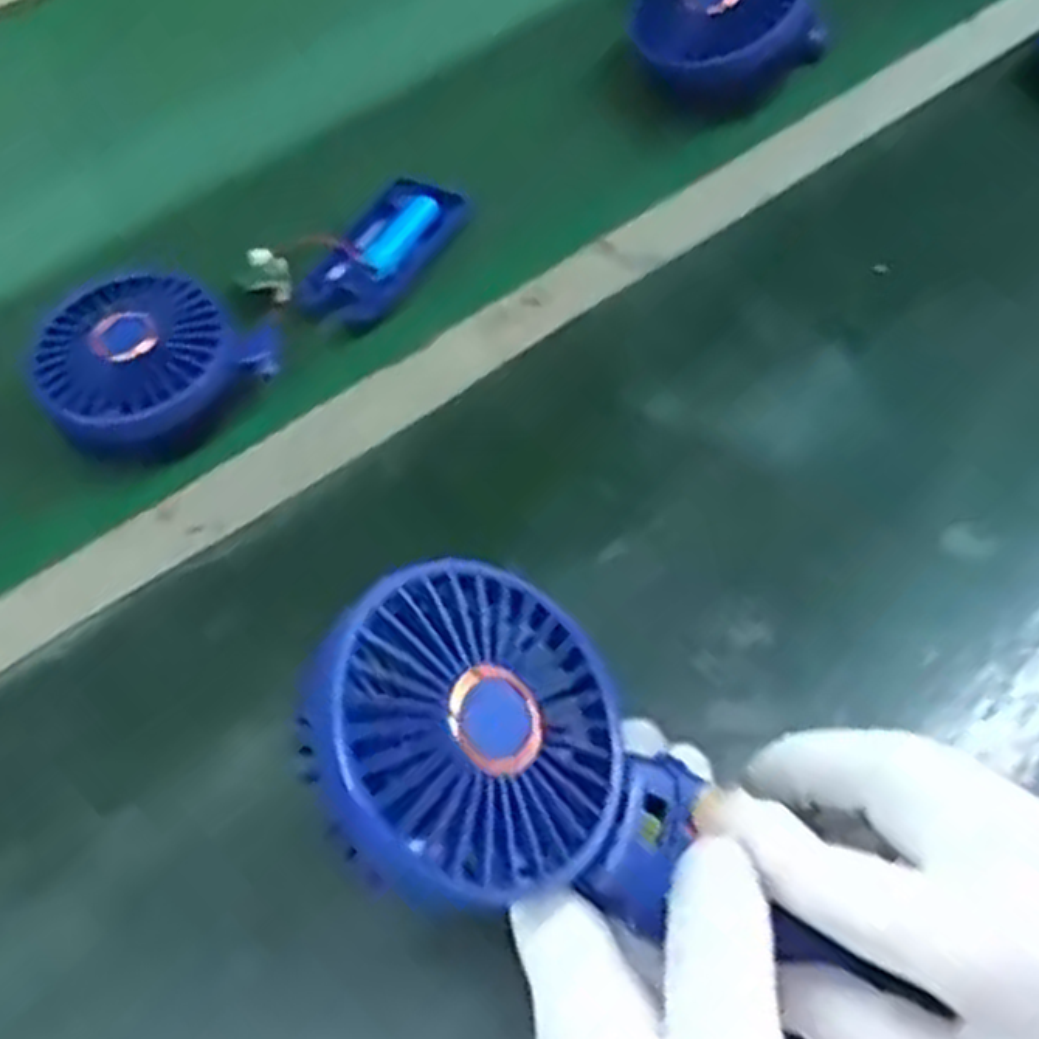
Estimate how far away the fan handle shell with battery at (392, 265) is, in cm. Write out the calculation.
Edge pixels: (440, 187), (320, 319)
True span ≈ 8.7 cm
Apparent span = √((440 − 320)² + (319 − 187)²) = 178 px
Focal length ≈ 1190 px
Depth = focal length × true span / apparent span = 1190 × 8.7 / 178 = 58.2 cm
